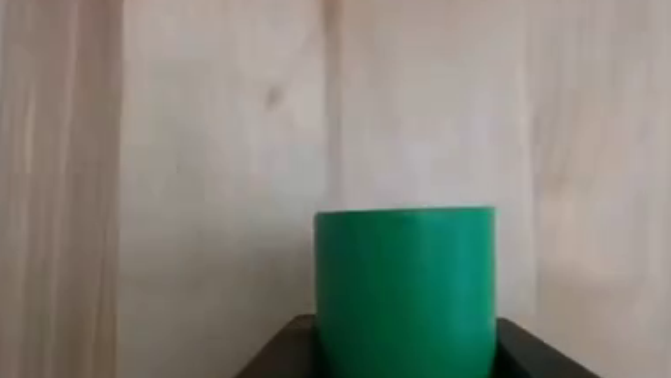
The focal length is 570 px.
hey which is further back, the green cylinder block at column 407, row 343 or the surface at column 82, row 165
The surface at column 82, row 165
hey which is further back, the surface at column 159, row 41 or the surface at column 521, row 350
The surface at column 159, row 41
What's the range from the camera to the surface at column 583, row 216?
0.135 meters
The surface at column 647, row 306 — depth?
0.134 meters
